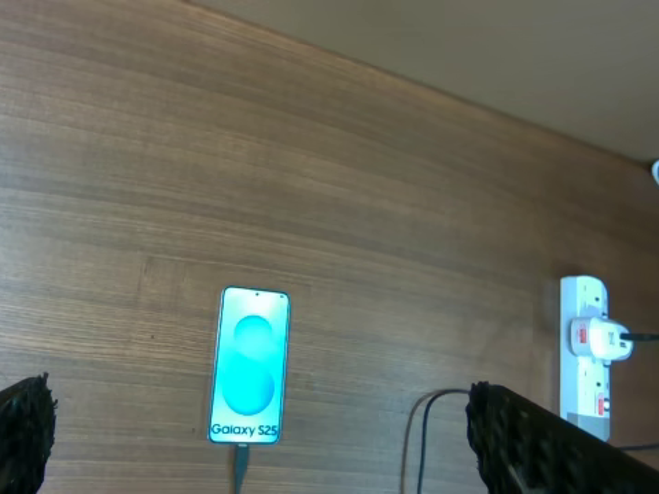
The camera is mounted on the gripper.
the phone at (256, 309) ahead of fingertips along the approach axis: 11.8 in.
left/right shift for the phone: 0.6 in left.
